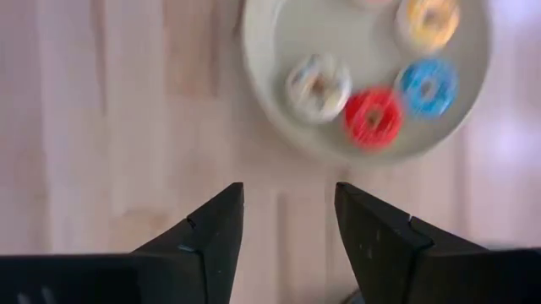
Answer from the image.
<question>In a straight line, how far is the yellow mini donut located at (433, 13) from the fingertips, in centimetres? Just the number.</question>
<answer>21.8</answer>
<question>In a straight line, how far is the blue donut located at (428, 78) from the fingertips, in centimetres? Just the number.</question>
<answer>19.0</answer>
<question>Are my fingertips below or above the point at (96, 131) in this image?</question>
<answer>below</answer>
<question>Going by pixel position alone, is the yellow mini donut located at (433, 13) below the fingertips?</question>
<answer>no</answer>
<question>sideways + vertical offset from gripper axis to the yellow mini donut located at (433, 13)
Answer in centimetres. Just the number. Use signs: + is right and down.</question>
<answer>[12.5, -8.4]</answer>
